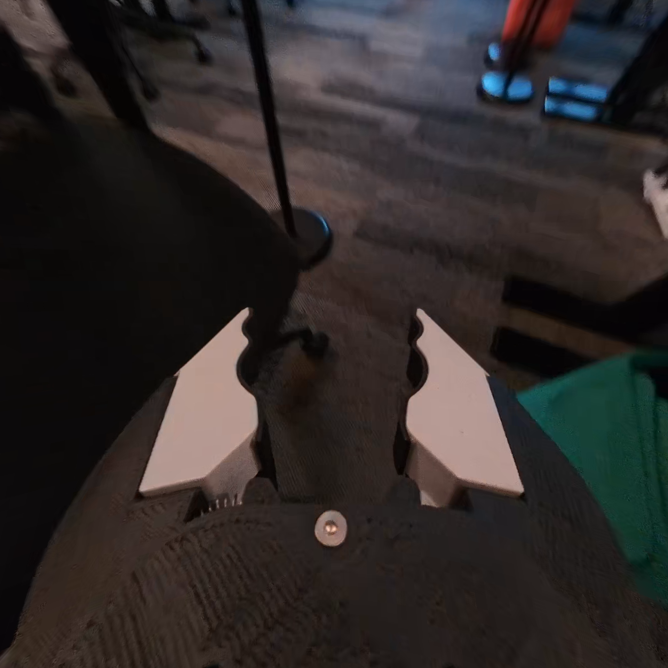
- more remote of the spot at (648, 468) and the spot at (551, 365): the spot at (551, 365)
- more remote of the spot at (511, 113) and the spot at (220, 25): the spot at (220, 25)
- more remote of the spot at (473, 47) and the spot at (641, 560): the spot at (473, 47)
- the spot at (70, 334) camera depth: 19.4 centimetres
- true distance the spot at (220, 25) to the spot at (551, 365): 237.3 centimetres
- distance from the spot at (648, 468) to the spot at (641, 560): 9.7 centimetres
